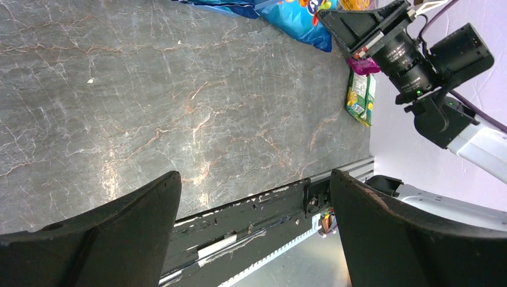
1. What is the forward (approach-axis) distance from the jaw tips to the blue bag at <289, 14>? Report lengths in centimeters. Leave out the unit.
30.5
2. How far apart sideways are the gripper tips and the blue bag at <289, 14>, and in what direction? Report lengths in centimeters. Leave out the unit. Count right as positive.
+5.1
